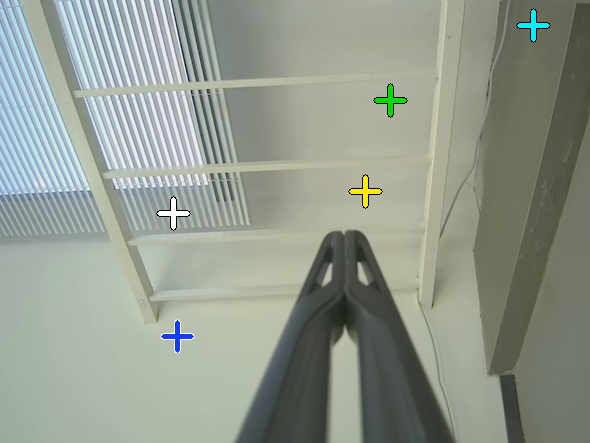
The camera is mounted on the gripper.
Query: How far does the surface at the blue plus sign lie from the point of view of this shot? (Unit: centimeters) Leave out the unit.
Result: 109
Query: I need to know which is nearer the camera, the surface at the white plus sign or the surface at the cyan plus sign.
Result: surface at the cyan plus sign
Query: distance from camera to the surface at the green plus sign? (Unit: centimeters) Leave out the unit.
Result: 97
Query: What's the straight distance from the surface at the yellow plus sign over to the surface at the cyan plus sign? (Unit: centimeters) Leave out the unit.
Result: 63
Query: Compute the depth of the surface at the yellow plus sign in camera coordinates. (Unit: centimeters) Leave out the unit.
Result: 111
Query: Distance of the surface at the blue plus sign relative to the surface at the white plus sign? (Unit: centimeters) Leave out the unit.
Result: 37
